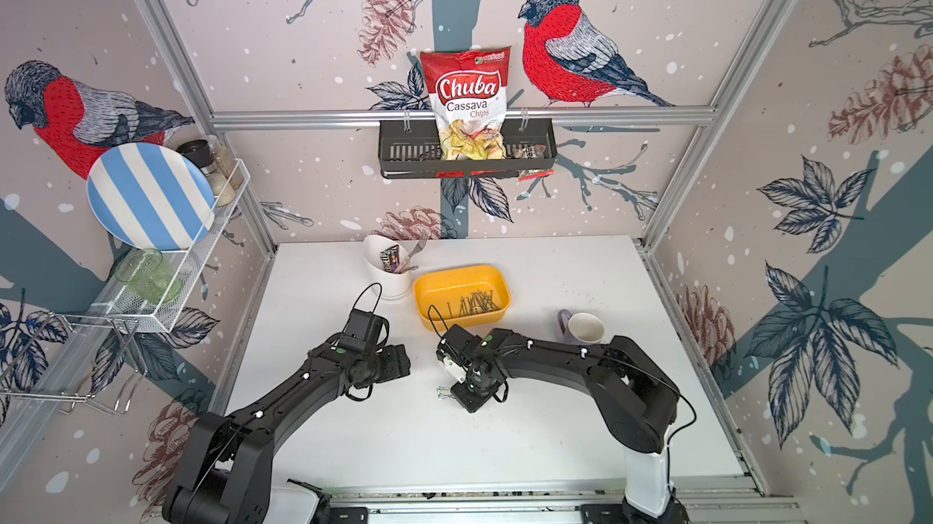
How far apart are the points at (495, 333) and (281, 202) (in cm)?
79.9
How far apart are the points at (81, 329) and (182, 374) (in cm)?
29.8
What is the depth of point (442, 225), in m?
1.242
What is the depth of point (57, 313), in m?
0.596
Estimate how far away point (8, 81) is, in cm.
54.2
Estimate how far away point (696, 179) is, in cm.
105.5
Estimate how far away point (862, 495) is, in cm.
65.7
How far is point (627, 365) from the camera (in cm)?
51.1
